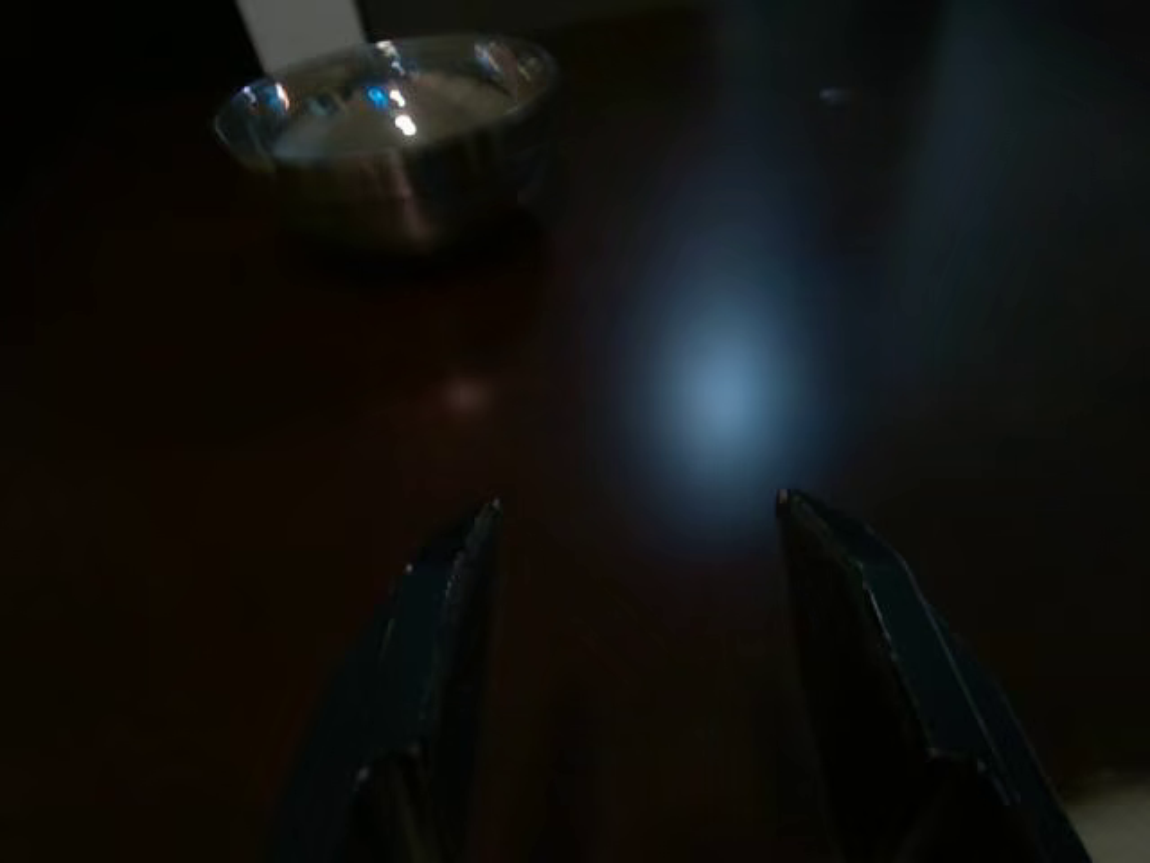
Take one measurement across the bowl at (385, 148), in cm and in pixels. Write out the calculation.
Actual size ≈ 12.4 cm
Opposite edges: (241, 161), (547, 134)
Size in the image = √((547 − 241)² + (161 − 134)²) = 307 px
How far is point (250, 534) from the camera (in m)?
0.21
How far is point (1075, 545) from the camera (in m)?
0.18
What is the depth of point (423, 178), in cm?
28.4
